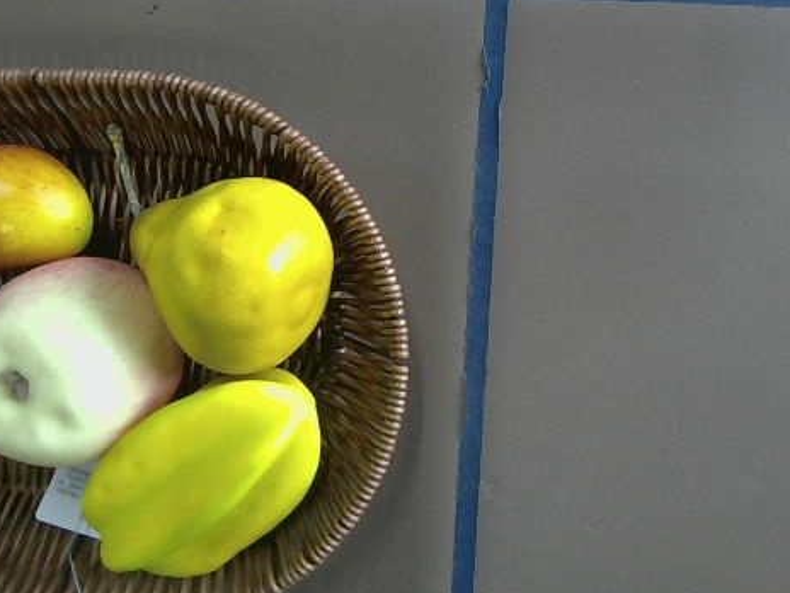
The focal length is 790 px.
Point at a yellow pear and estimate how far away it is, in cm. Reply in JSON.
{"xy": [235, 271], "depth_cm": 28.1}
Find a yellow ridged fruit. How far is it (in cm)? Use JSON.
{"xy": [206, 476], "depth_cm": 29.4}
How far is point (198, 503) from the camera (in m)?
0.29
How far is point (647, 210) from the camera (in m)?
0.35
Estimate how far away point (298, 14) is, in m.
0.36
